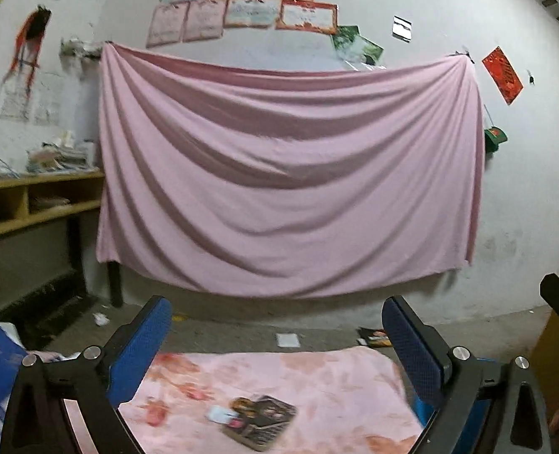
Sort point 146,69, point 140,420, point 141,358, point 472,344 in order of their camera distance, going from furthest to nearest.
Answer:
point 472,344 > point 146,69 > point 140,420 > point 141,358

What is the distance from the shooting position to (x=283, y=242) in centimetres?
101.7

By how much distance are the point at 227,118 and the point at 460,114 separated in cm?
107.1

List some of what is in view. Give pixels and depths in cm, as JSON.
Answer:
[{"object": "dark packet", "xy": [262, 422], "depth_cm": 20.9}, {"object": "small white wrapper", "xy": [221, 414], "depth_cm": 22.3}]

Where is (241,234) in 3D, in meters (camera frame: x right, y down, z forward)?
(-0.147, 0.030, 1.000)

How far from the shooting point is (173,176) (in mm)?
943

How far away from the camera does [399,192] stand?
0.996 m

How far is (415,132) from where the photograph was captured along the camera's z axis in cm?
95.9

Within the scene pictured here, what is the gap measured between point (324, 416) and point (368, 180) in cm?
92.1

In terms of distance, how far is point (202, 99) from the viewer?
908 millimetres

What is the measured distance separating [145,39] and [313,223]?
1.209 m

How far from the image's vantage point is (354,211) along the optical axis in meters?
1.018

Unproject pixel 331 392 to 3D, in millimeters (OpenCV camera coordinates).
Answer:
(64, 202, 263)

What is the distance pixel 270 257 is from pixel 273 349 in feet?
1.341

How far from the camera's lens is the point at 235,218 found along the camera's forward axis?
0.999 metres

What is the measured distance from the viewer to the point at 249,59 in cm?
93.3

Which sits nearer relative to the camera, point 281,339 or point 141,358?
point 141,358

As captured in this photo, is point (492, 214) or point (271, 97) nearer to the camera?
point (271, 97)
